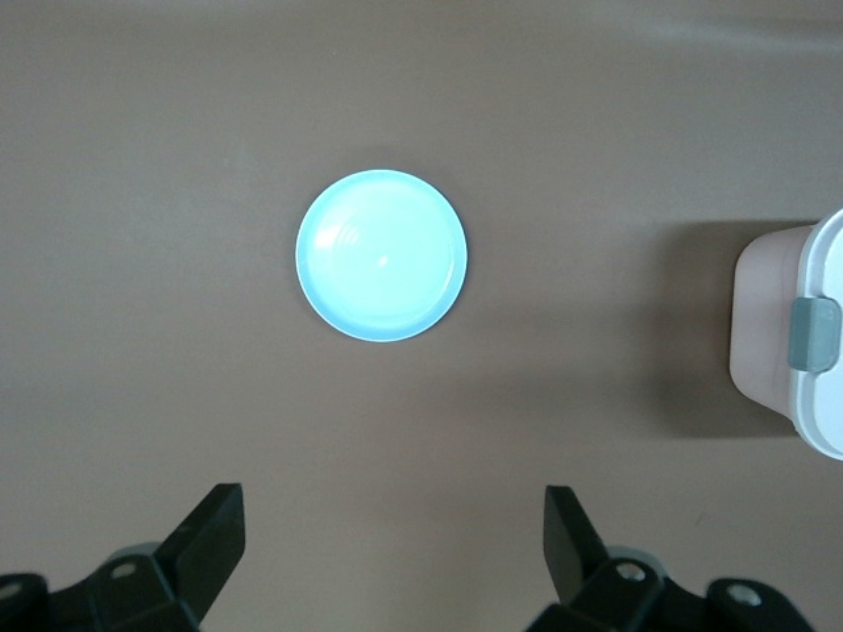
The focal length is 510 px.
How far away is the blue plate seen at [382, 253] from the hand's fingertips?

0.428 m

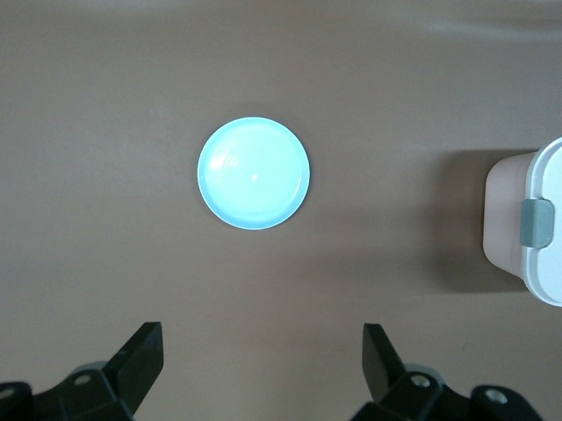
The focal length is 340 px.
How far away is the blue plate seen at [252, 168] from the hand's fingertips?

0.437 m

